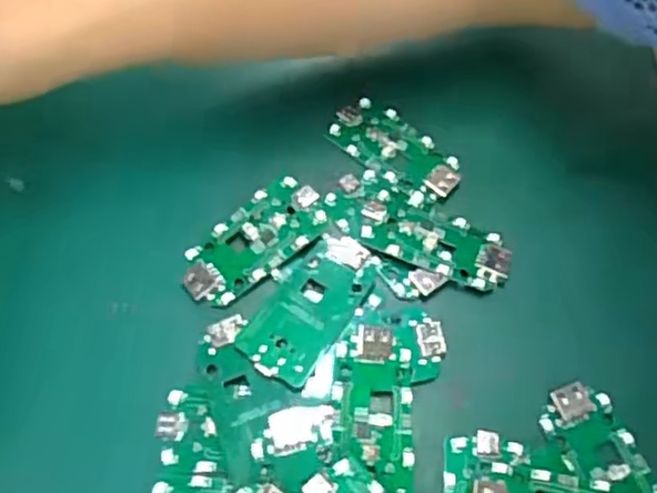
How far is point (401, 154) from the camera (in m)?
0.32
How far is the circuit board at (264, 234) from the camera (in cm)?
29.0
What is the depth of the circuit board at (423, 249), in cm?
29.7
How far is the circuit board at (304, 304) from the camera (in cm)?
27.7
